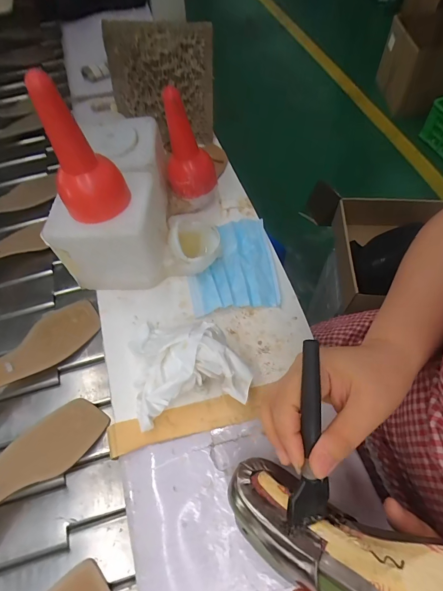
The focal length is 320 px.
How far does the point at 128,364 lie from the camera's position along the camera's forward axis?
39.1cm

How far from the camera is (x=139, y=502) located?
0.322 metres

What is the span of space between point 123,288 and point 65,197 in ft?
0.440

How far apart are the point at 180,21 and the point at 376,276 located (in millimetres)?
567

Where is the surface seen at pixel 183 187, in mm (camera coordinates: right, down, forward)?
(-54, -151, 466)

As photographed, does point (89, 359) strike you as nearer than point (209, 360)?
No

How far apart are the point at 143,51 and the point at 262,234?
335mm

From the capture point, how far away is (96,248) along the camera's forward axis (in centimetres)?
37.6

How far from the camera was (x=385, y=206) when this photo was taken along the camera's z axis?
0.766 meters

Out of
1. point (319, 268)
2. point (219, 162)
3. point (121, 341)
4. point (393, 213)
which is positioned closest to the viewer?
point (121, 341)

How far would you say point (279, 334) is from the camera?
40.0cm

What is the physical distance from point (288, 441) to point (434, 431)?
0.129 metres

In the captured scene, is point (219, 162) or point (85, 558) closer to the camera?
point (85, 558)

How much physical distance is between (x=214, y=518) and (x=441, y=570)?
0.629ft

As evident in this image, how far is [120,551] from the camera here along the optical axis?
338mm

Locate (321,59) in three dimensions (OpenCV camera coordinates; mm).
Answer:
(439, -1031, 1461)

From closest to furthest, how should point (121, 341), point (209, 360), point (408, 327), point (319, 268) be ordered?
point (408, 327) < point (209, 360) < point (121, 341) < point (319, 268)

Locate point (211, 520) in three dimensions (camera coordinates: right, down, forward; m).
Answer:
(-0.010, 0.223, 0.309)

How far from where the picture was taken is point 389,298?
31.0 centimetres

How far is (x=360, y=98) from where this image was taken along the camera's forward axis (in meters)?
1.278

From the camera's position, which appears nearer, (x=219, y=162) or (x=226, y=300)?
(x=226, y=300)

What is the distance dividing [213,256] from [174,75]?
31.0 cm

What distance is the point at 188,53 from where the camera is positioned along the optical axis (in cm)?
50.0
